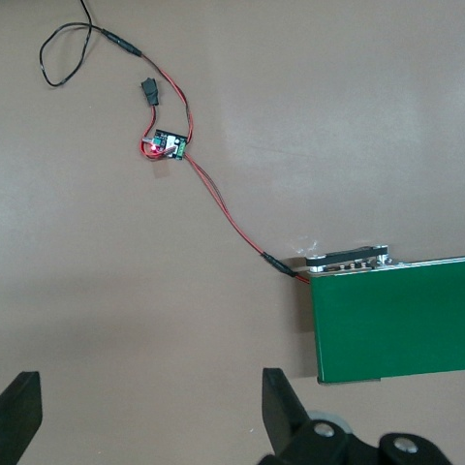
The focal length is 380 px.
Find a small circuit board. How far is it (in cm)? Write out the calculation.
Pixel: (172, 142)
Edges: (152, 140), (184, 148)
Apparent span = sqrt((184 - 152)^2 + (148 - 140)^2) = 33 px
True span ≈ 4.9 cm
Distance = focal length * true span / apparent span = 380 * 4.9 / 33 = 56.4 cm
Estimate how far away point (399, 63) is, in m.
0.545
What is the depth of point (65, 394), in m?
0.607
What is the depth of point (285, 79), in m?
0.555
